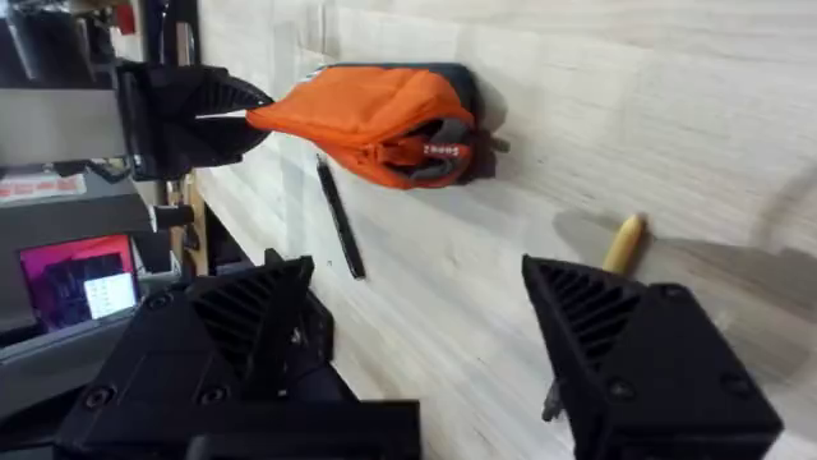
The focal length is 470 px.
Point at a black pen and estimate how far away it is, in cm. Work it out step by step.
Position in the image: (324, 173)
Opposite edges: (319, 154), (360, 277)
Size in pixels = sqrt((360 - 319)**2 + (277 - 154)**2) = 130 px
Real size ~ 14.1 cm
Distance = focal length * real size / size in pixels = 470 * 14.1 / 130 = 51.0 cm
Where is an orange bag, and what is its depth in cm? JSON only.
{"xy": [384, 114], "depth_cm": 27.8}
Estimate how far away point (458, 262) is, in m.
0.35
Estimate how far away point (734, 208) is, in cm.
20.0
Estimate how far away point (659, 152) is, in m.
0.22
